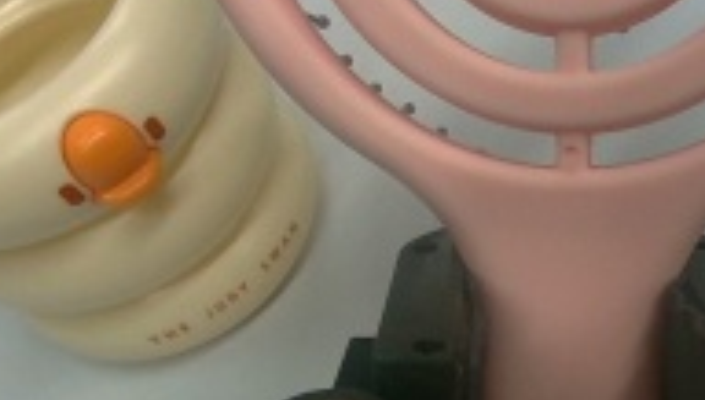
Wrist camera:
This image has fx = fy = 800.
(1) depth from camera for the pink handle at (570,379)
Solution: It's roughly 0.084 m from the lens.
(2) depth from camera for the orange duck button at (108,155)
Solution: It's roughly 0.183 m from the lens.
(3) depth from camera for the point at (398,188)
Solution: It's roughly 0.264 m from the lens.
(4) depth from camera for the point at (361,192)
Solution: It's roughly 0.268 m from the lens.
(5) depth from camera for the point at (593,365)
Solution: It's roughly 0.083 m from the lens.
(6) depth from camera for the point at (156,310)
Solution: It's roughly 0.229 m from the lens.
